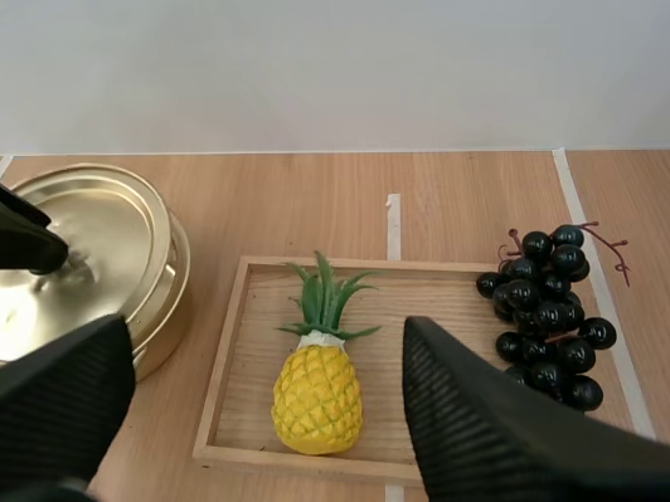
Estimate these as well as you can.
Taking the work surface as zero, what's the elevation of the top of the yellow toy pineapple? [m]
0.066
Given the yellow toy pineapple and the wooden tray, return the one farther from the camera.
wooden tray
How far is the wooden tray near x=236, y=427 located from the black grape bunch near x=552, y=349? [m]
0.222
